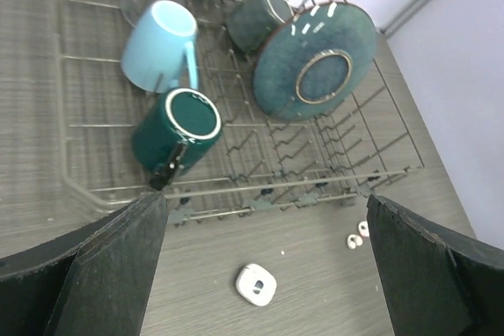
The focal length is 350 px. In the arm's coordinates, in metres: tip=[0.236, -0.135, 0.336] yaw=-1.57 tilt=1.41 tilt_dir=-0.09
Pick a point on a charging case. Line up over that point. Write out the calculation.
Charging case: at (257, 284)
Spot straight below the gripper: (135, 294)
Offset right in the picture ≈ 0.147 m
Offset up in the picture ≈ 0.020 m
Picture right, in the arm's axes = (cos(yaw), sin(yaw)) = (cos(-1.57), sin(-1.57)) = (0.001, -1.000)
Picture up, in the arm's axes = (-sin(yaw), cos(yaw)) = (1.000, 0.001)
Move = offset right × picture right + offset up × picture up = 0.147 × (0.001, -1.000) + 0.020 × (1.000, 0.001) = (0.020, -0.147) m
Target = tip + move = (0.236, -0.135) + (0.020, -0.147) = (0.256, -0.282) m
Distance to move = √(0.020² + (-0.147)²) = 0.148 m
Lined up before moving (within 0.02 m)? 0.148 ≥ 0.02, so no
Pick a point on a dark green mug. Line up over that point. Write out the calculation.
Dark green mug: at (178, 130)
Spot straight below the gripper: (135, 294)
Offset right in the picture ≈ -0.003 m
Offset up in the picture ≈ 0.152 m
Picture right, in the arm's axes = (cos(yaw), sin(yaw)) = (cos(-1.57), sin(-1.57)) = (0.001, -1.000)
Picture up, in the arm's axes = (-sin(yaw), cos(yaw)) = (1.000, 0.001)
Move = offset right × picture right + offset up × picture up = -0.003 × (0.001, -1.000) + 0.152 × (1.000, 0.001) = (0.152, 0.003) m
Target = tip + move = (0.236, -0.135) + (0.152, 0.003) = (0.388, -0.132) m
Distance to move = √(0.152² + 0.003²) = 0.152 m
Lined up before moving (within 0.02 m)? 0.152 ≥ 0.02, so no
